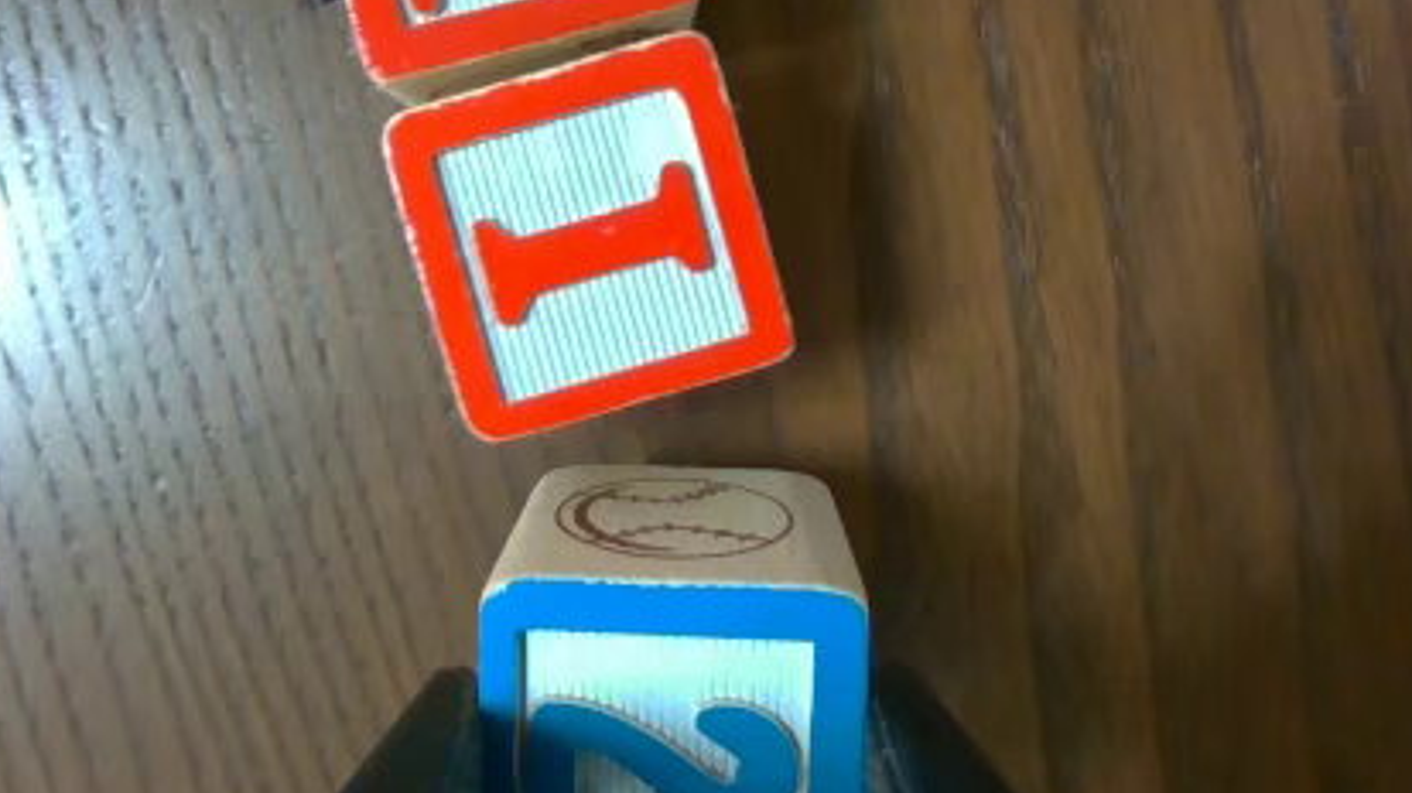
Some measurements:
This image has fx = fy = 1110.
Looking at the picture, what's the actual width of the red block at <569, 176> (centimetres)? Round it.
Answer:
3 centimeters
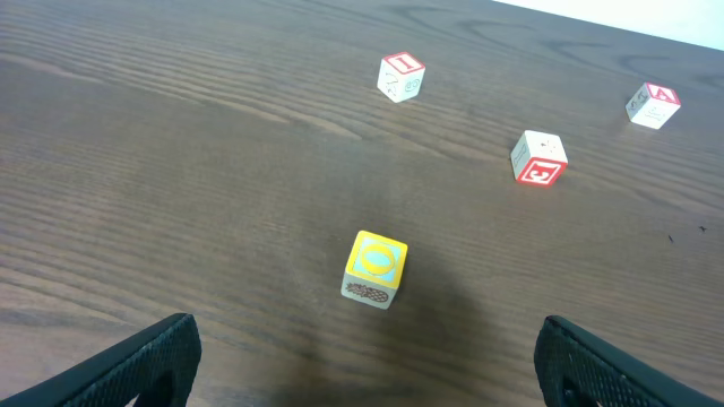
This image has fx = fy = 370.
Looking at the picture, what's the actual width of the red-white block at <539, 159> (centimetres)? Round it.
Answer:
4 centimeters
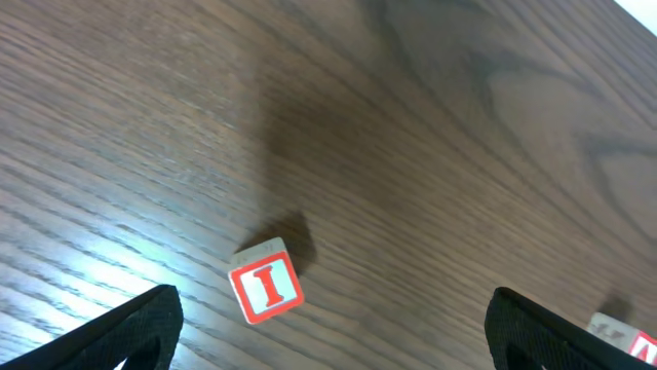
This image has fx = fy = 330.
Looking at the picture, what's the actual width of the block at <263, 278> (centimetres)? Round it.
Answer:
3 centimeters
